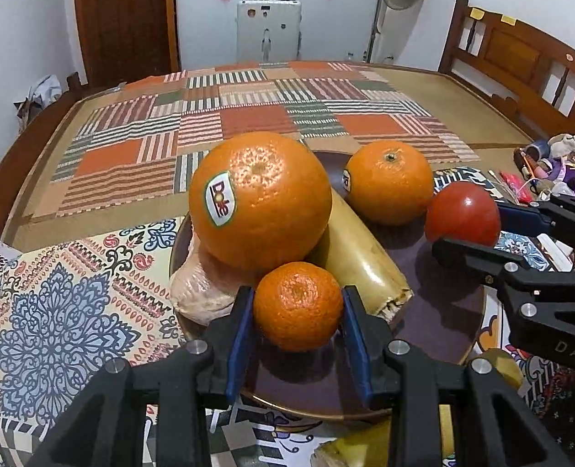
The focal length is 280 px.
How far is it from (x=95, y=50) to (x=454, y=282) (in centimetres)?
280.7

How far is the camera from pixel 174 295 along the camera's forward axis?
12.2cm

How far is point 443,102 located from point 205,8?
5.072 ft

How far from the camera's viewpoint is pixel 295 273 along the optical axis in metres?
0.112

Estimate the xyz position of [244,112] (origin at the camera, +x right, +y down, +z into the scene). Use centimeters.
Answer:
(-11.8, -32.7, 70.5)

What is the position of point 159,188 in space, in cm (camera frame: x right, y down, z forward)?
(-24.7, -8.4, 49.7)

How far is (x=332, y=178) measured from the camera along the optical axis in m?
0.214

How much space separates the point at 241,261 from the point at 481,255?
0.112m

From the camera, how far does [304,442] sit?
0.110 m

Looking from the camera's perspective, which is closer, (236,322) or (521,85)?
(236,322)

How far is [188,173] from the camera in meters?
0.526

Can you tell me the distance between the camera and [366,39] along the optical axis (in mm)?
1710

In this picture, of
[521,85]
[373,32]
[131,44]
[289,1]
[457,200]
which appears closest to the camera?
[457,200]

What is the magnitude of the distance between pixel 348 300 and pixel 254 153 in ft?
0.230

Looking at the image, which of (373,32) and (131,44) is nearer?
(373,32)

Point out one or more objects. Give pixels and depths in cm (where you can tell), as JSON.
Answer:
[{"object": "patterned cloth", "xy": [48, 294]}, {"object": "dark round plate", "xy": [436, 294], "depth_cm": 15.3}, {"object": "pale pink fruit", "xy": [199, 289], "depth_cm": 12.6}, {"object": "small mandarin", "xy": [298, 305], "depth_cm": 10.3}, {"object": "red tomato", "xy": [461, 212], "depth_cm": 12.5}]

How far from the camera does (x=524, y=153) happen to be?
66.0 centimetres

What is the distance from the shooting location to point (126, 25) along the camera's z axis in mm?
1560
